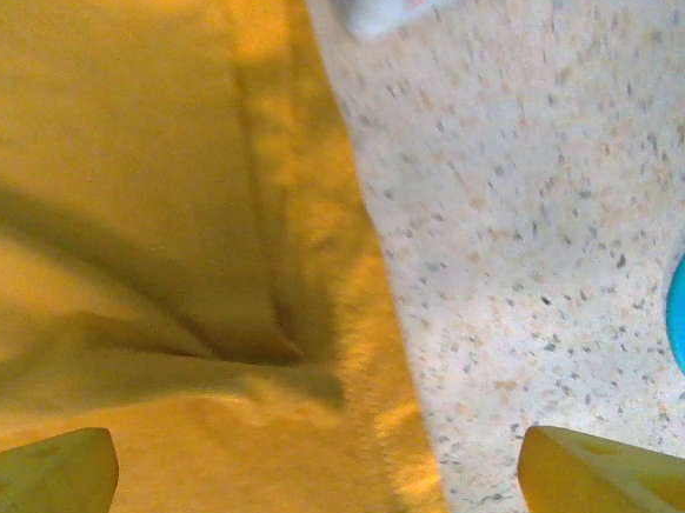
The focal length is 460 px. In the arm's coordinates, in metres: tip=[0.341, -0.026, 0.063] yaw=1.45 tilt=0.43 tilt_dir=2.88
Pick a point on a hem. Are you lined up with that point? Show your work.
Hem: at (379, 384)
Where the gripper would land: (307, 398)
Offset right in the image ≈ 0.024 m
Offset up in the image ≈ 0.000 m
Image right, in the arm's axes = (cos(yaw), sin(yaw)) = (cos(1.45), sin(1.45)) = (0.121, 0.993)
Image up, in the arm's axes = (-sin(yaw), cos(yaw)) = (-0.993, 0.121)
Move = offset right × image right + offset up × image up = 0.024 × (0.121, 0.993) + 0.000 × (-0.993, 0.121) = (0.003, 0.024) m
New position = tip + move = (0.341, -0.026) + (0.003, 0.024) = (0.344, -0.002) m
Distance to move = √(0.003² + 0.024²) = 0.024 m
Lined up (within 0.02 m)? 0.024 ≥ 0.02, so no
